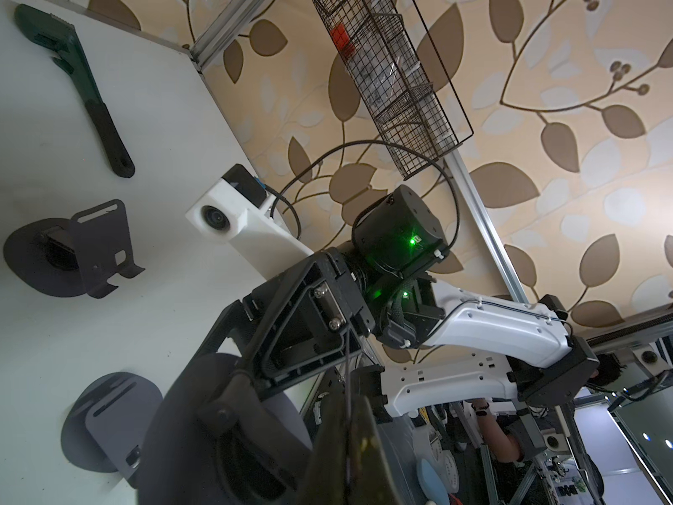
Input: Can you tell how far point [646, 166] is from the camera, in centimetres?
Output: 52.0 centimetres
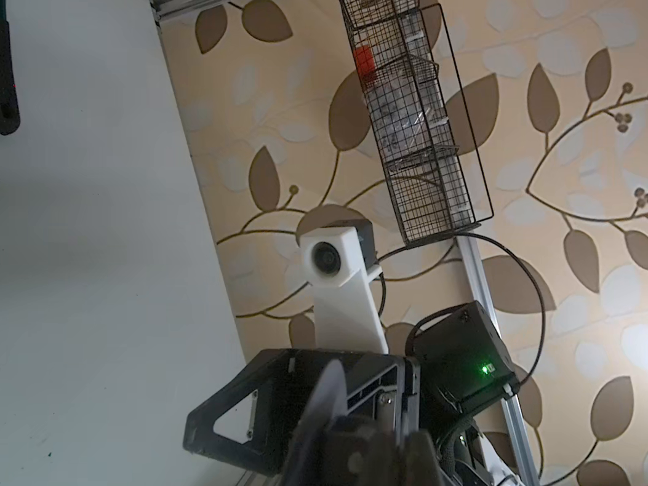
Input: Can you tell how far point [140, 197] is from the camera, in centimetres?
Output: 58.3 centimetres
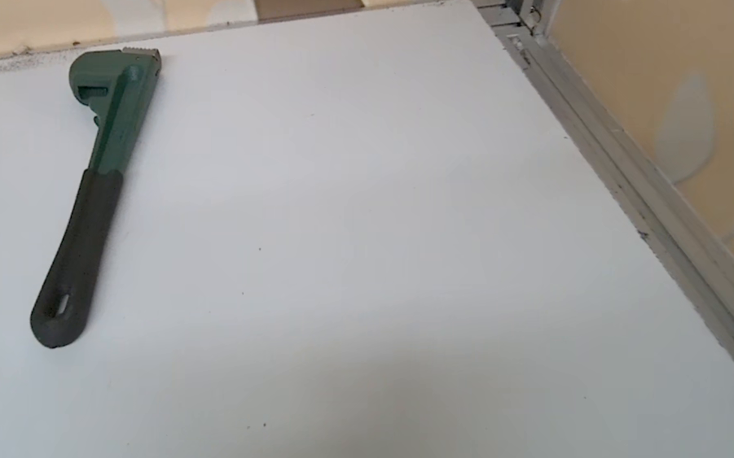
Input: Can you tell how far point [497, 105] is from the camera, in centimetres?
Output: 40.3 centimetres
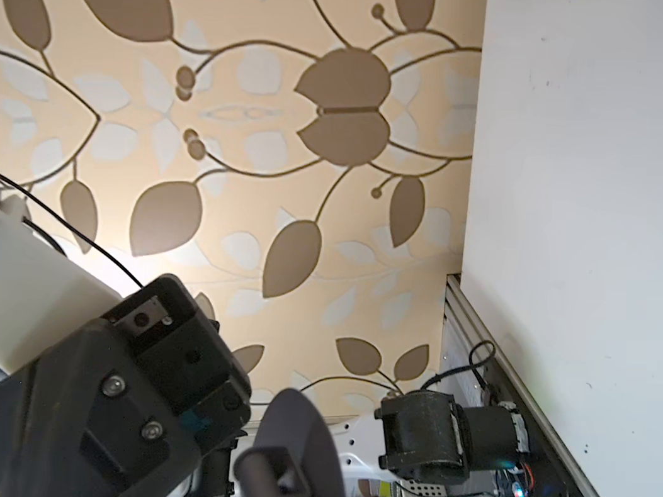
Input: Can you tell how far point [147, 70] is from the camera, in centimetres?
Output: 62.6 centimetres
